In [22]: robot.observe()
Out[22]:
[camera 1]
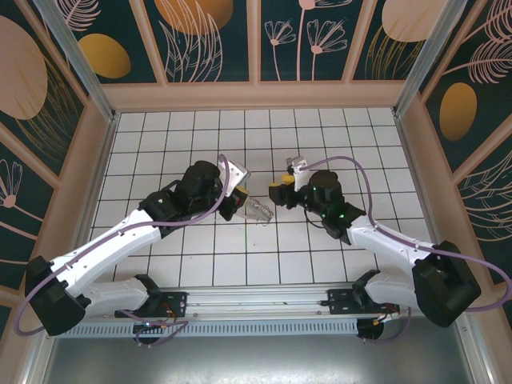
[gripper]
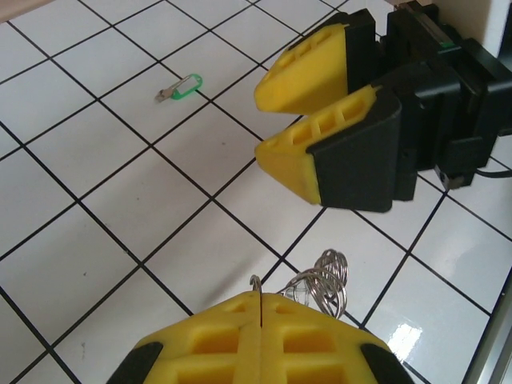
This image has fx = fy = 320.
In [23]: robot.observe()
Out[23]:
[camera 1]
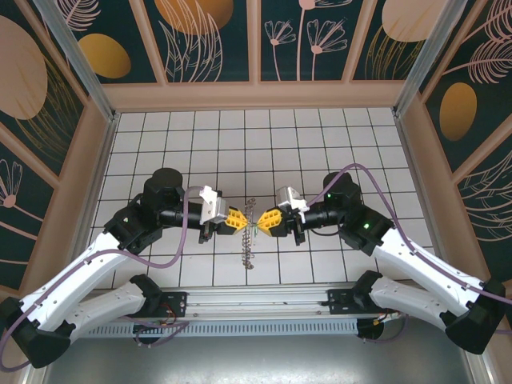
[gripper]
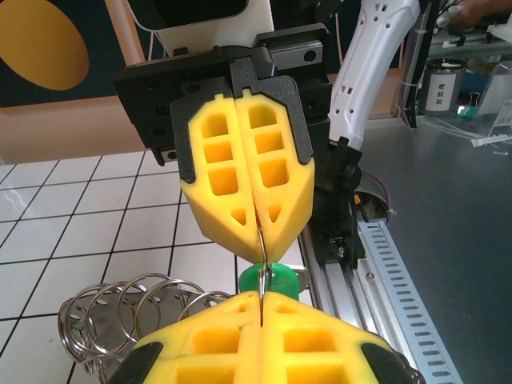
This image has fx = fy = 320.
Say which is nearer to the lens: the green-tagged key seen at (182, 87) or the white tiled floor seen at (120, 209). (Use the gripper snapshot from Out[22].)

white tiled floor

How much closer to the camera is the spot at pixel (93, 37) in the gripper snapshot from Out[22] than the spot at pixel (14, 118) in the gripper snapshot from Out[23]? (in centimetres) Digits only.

28.1

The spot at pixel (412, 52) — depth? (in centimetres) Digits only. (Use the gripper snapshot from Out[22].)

13.6

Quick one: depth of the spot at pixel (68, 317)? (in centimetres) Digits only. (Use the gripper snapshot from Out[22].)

28.2

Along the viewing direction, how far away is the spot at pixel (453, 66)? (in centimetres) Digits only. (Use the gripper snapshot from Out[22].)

12.5

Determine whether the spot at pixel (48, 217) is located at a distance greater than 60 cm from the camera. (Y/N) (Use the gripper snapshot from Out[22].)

N

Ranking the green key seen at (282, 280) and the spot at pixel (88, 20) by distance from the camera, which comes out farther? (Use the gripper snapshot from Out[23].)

spot at pixel (88, 20)

